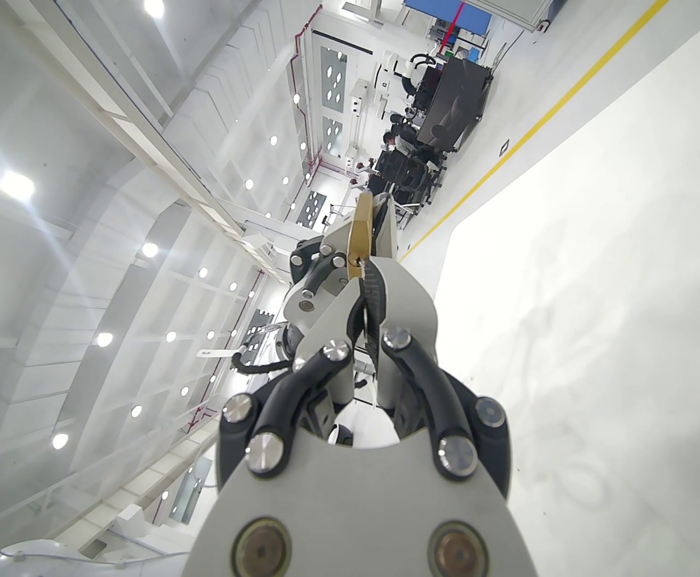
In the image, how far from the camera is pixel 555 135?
153.9cm

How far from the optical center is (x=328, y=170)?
7.374 meters

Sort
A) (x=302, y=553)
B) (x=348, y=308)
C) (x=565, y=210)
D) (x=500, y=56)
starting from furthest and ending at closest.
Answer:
(x=500, y=56)
(x=565, y=210)
(x=348, y=308)
(x=302, y=553)

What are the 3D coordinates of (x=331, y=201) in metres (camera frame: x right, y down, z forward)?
(-0.574, -1.945, 7.200)

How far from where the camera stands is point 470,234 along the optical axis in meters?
0.563

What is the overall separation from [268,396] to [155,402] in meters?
6.519

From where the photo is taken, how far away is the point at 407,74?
330.5 centimetres

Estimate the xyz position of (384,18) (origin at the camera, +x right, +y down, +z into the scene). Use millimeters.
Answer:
(656, -5226, 5173)

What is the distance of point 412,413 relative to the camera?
0.076 metres

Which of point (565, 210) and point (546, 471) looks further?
point (565, 210)

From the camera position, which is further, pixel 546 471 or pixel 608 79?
pixel 608 79

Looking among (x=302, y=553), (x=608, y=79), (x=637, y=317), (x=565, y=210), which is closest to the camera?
(x=302, y=553)

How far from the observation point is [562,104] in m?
1.567

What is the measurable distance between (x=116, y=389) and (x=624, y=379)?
5680mm

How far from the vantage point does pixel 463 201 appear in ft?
9.112

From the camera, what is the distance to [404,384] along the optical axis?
7.9 cm

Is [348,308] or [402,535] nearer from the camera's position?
[402,535]

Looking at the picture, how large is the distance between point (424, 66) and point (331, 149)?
4406 millimetres

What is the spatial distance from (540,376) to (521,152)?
2190 mm

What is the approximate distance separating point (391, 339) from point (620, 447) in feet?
0.726

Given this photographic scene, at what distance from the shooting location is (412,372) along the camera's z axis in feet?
0.244

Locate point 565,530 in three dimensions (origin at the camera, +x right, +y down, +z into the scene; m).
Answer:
(0.164, 0.201, 0.176)

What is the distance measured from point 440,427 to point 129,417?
622.8cm
